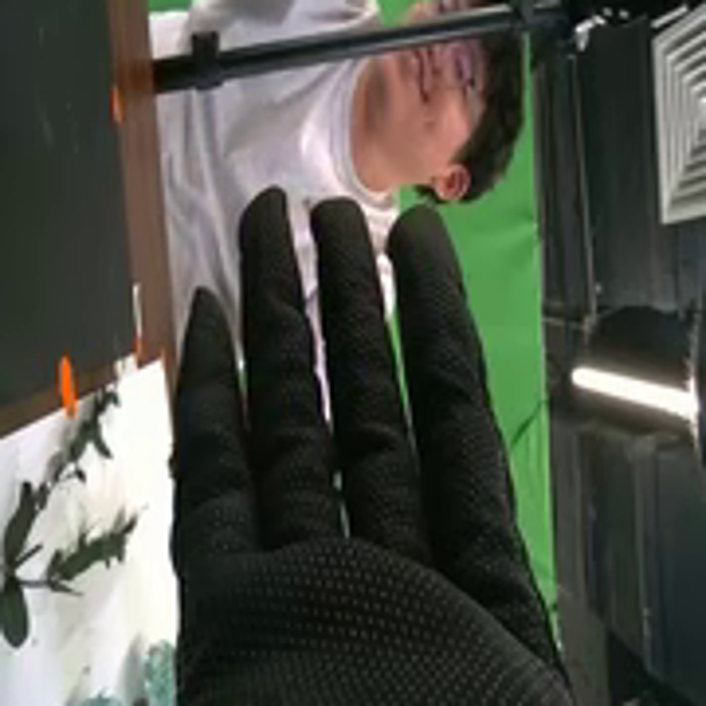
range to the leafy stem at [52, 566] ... 22 centimetres
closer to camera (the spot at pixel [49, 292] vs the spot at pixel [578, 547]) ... The spot at pixel [49, 292]
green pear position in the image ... No green pear in this image
